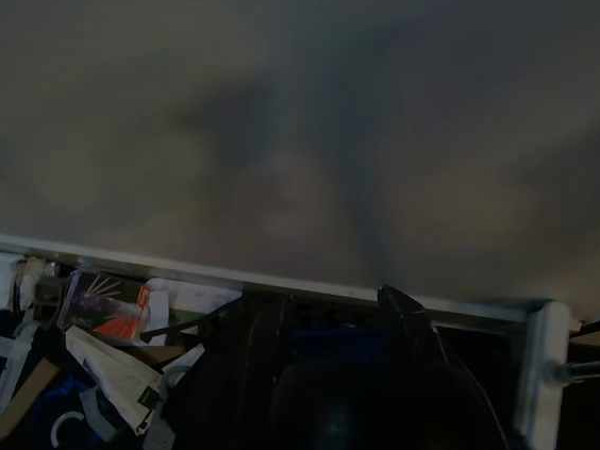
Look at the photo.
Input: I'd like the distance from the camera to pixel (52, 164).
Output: approximately 45.7 cm
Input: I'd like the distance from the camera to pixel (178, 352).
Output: approximately 71.0 cm
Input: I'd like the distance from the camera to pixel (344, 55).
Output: approximately 27.3 cm
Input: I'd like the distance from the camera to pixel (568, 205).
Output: approximately 39.4 cm
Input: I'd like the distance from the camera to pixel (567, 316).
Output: approximately 63.8 cm
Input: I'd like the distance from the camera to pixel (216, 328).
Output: approximately 72.3 cm
